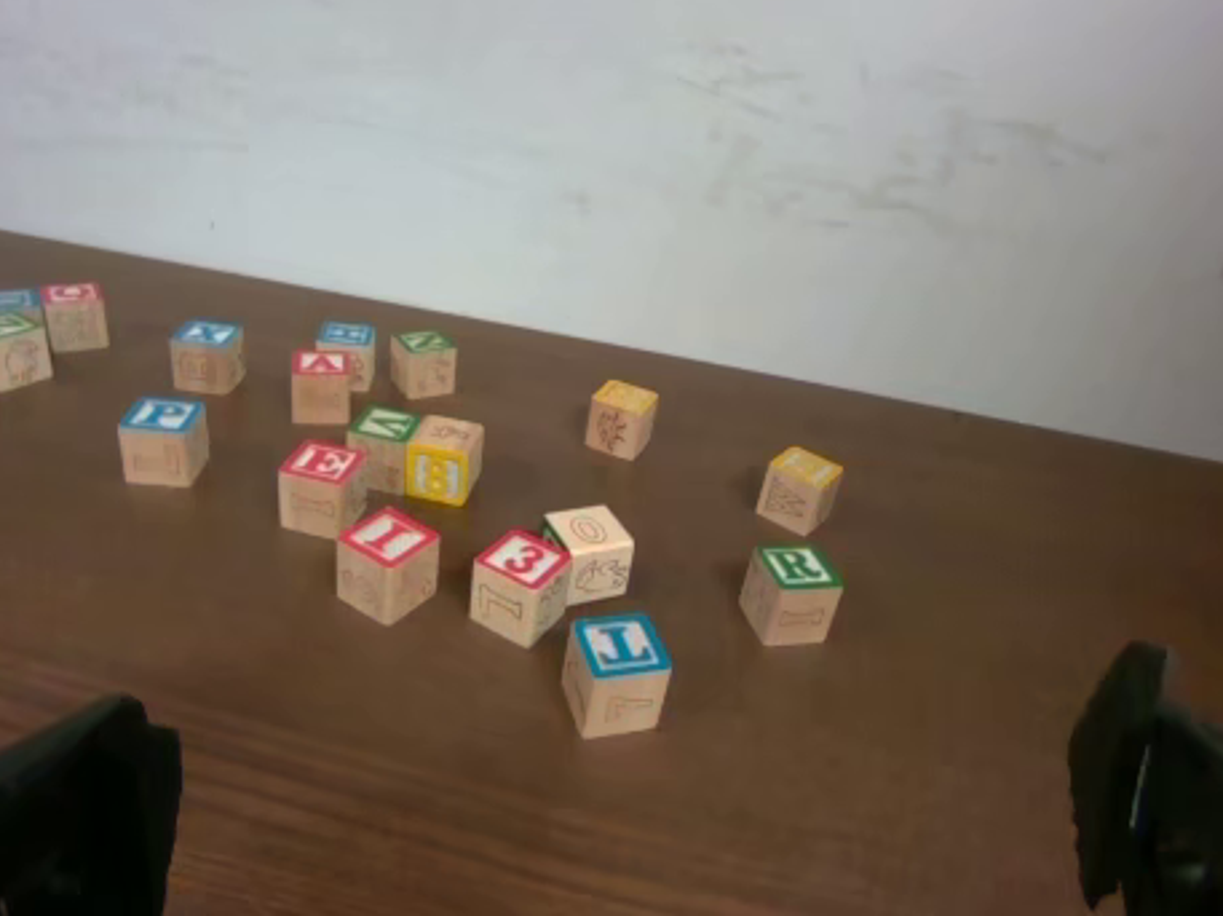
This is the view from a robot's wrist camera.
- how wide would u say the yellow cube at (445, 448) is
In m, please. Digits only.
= 0.035
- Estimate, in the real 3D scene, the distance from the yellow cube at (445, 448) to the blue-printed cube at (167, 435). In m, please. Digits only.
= 0.127
